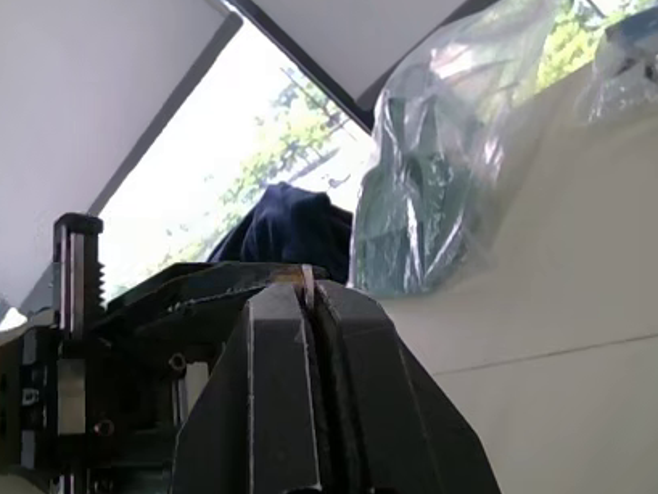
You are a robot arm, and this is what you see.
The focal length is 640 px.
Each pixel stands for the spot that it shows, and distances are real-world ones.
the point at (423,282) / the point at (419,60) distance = 9 inches
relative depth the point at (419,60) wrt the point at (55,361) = 18 inches
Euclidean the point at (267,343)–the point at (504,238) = 18 inches
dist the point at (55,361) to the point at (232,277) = 2 inches
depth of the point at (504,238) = 20 inches
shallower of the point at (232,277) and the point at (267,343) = The point at (267,343)
